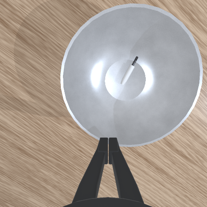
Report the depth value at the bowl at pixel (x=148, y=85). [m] 0.195
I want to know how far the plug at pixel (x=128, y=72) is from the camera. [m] 0.184
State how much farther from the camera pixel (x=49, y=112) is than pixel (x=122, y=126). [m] 0.034
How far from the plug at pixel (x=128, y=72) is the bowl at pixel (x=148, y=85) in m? 0.039
